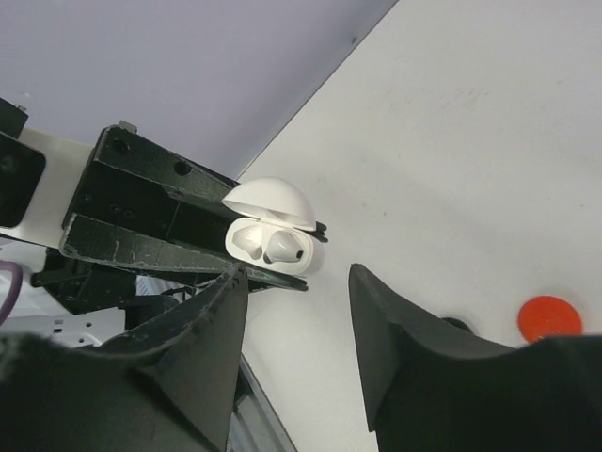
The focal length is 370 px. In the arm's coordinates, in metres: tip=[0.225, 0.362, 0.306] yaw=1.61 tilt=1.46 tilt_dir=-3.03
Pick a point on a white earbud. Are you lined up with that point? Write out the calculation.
White earbud: at (283, 249)
Where the gripper would land if it went straight down: (453, 378)
Offset right in the image ≈ -0.008 m
Offset up in the image ≈ 0.013 m
Image right, in the arm's axes = (cos(yaw), sin(yaw)) = (cos(1.61), sin(1.61)) = (-0.039, 0.999)
Image up, in the arm's axes = (-sin(yaw), cos(yaw)) = (-0.999, -0.039)
Move = offset right × image right + offset up × image up = -0.008 × (-0.039, 0.999) + 0.013 × (-0.999, -0.039) = (-0.013, -0.008) m
Target = tip + move = (0.225, 0.362) + (-0.013, -0.008) = (0.212, 0.354) m
Distance to move = √((-0.013)² + (-0.008)²) = 0.015 m
Lined up (within 0.02 m)? 0.015 < 0.02, so yes
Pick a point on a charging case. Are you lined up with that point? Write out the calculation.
Charging case: at (273, 204)
Where the gripper would land if it went straight down: (453, 378)
Offset right in the image ≈ -0.006 m
Offset up in the image ≈ 0.028 m
Image right, in the arm's axes = (cos(yaw), sin(yaw)) = (cos(1.61), sin(1.61)) = (-0.039, 0.999)
Image up, in the arm's axes = (-sin(yaw), cos(yaw)) = (-0.999, -0.039)
Move = offset right × image right + offset up × image up = -0.006 × (-0.039, 0.999) + 0.028 × (-0.999, -0.039) = (-0.028, -0.007) m
Target = tip + move = (0.225, 0.362) + (-0.028, -0.007) = (0.197, 0.355) m
Distance to move = √((-0.028)² + (-0.007)²) = 0.029 m
Lined up (within 0.02 m)? 0.029 ≥ 0.02, so no
